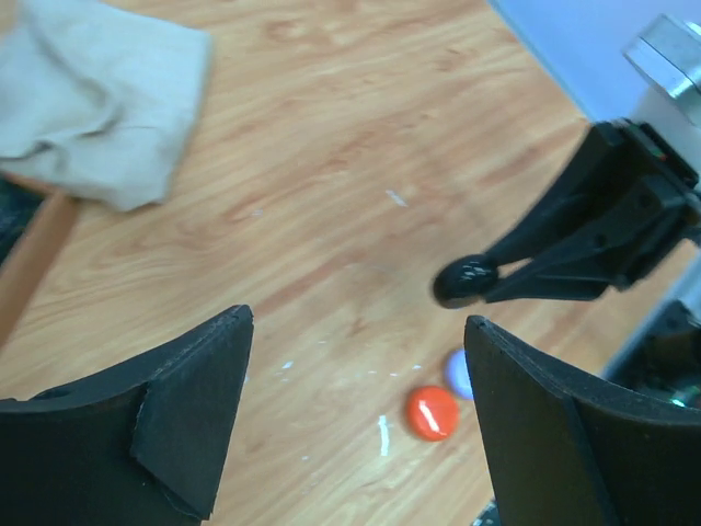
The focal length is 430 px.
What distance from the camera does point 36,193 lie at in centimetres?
32.6

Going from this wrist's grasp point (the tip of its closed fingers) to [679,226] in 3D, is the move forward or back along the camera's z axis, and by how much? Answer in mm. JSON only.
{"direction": "forward", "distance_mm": 80}

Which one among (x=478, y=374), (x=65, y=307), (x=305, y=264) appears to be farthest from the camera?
(x=305, y=264)

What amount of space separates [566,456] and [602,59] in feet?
2.595

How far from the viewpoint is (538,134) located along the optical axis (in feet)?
1.972

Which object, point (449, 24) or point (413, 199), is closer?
point (413, 199)

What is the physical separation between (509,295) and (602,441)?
23.4cm

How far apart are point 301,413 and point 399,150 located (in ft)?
1.035

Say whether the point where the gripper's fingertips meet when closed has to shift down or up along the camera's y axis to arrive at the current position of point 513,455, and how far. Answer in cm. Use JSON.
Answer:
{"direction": "down", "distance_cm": 2.6}

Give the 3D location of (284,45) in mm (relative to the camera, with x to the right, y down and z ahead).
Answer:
(-88, -268, 514)

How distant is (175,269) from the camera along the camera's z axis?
38.0cm

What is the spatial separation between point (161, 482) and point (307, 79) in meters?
0.498

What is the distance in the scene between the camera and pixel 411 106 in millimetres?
542

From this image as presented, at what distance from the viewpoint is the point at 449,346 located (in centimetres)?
43.7

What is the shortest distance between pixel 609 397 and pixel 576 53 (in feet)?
2.613

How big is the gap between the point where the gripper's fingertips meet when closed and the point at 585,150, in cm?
19.3

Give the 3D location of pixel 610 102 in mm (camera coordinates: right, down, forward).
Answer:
(420, -272, 701)

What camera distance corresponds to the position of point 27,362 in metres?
0.322

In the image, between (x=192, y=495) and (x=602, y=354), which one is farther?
(x=602, y=354)

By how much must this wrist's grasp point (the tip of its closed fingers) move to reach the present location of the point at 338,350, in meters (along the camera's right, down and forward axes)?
(-0.016, 0.059, 0.250)

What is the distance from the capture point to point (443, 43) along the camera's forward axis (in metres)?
0.607

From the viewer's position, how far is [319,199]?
0.451m

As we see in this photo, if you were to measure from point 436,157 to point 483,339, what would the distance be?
1.415 ft

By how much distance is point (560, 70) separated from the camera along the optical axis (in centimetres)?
73.6

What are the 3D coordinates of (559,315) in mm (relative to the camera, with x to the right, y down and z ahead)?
(235, 56, 495)

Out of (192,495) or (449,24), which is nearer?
(192,495)

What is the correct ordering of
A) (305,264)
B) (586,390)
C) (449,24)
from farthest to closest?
1. (449,24)
2. (305,264)
3. (586,390)
